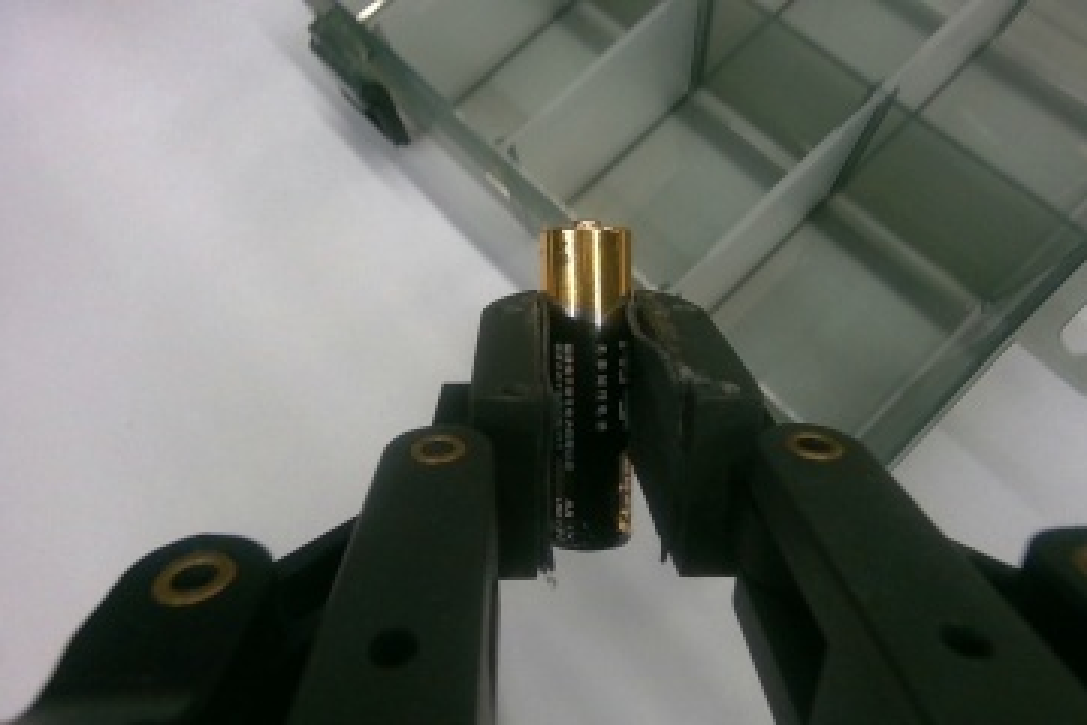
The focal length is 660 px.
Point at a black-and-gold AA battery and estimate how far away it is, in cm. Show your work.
Position in the image: (581, 249)
Endpoints: (587, 222), (587, 548)
Size in the image = 548 - 222 = 326 px
Physical size ≈ 4.7 cm
Depth = focal length * physical size / size in the image = 660 * 4.7 / 326 = 9.5 cm
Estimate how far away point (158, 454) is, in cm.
17.8
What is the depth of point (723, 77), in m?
0.17
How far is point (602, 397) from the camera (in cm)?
9.4
